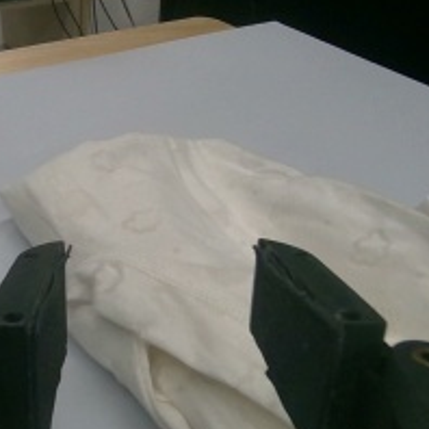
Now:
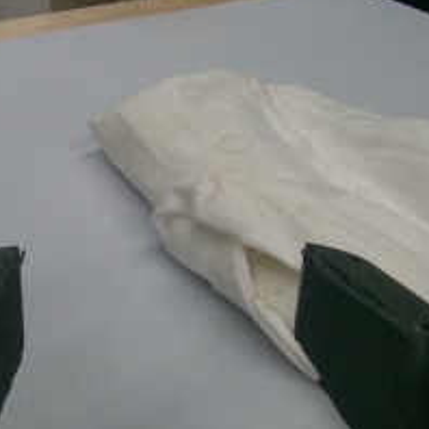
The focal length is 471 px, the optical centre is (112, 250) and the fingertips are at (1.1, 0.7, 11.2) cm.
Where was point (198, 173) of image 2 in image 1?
[101, 258]
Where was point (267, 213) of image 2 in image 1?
[168, 304]
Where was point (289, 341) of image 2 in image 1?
out of view
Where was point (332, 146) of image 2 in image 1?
[247, 209]
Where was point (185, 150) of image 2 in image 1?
[91, 229]
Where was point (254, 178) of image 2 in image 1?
[157, 264]
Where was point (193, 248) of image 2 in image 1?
[98, 338]
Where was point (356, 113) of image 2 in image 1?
[274, 169]
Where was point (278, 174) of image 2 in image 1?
[183, 257]
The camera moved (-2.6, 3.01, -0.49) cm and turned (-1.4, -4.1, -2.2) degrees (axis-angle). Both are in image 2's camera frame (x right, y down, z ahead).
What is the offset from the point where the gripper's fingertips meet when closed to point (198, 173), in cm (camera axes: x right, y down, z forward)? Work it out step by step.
Match in image 1: (101, 258)
Lens distortion: small
With the camera's turn undone = (101, 258) rotated by (1.4, 4.1, 2.2) degrees = (135, 247)
Disparity in y = 247 - 173 = 74 px
Pixels from centre = 247 - 250 = -3 px
Depth = (focal length * move down - pixels from centre * move ahead) / disparity = (471 * 3.01 - (-3) * (-0.49)) / 74 = (1417.71 - 1.47) / 74 = 1416.24 / 74 = 19.1 cm
Right of the camera = (x - centre x) * depth / focal length = (198 - 112) * 19.1 / 471 = 3.5 cm
Down from the camera = (y - centre y) * depth / focal length = (173 - 250) * 19.1 / 471 = -3.1 cm
Offset = (right, down, depth) - fingertips = (3.5, -3.1, 19.1) - (1.1, 0.7, 11.2) = (2.4, -3.8, 7.9) cm
If I closed now, would that point be between the fingertips? no
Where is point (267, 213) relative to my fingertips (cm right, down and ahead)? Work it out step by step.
Match in image 1: (168, 304)
Lens distortion: small
With the camera's turn undone = (168, 304) rotated by (1.4, 4.1, 2.2) degrees = (200, 296)
Disparity in y = 296 - 213 = 83 px
Pixels from centre = 296 - 250 = 46 px
Depth = (focal length * move down - pixels from centre * move ahead) / disparity = (471 * 3.01 - 46 * (-0.49)) / 83 = (1417.71 - (-22.54)) / 83 = 1440.25 / 83 = 17.4 cm
Right of the camera = (x - centre x) * depth / focal length = (267 - 112) * 17.4 / 471 = 5.7 cm
Down from the camera = (y - centre y) * depth / focal length = (213 - 250) * 17.4 / 471 = -1.4 cm
Offset = (right, down, depth) - fingertips = (5.7, -1.4, 17.4) - (1.1, 0.7, 11.2) = (4.6, -2.1, 6.2) cm
If I closed now, would that point be between the fingertips? no
